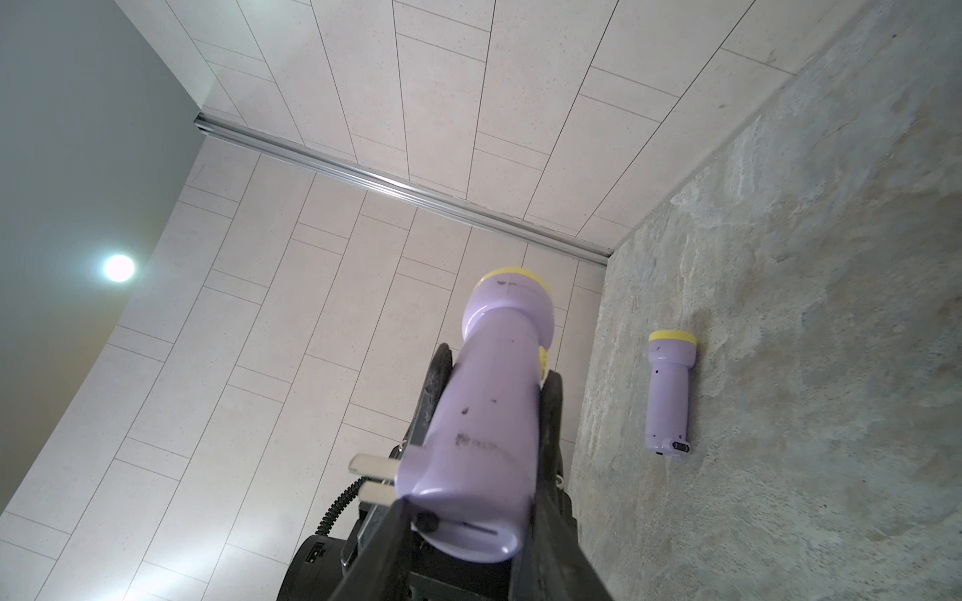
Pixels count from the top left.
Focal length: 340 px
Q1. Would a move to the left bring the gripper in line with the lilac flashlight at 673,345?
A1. no

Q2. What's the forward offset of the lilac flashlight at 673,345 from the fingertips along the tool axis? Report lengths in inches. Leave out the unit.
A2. 10.0

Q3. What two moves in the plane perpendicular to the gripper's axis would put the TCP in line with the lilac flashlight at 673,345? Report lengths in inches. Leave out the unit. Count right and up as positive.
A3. [8.8, -3.9]

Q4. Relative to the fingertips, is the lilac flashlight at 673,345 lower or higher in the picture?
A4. higher

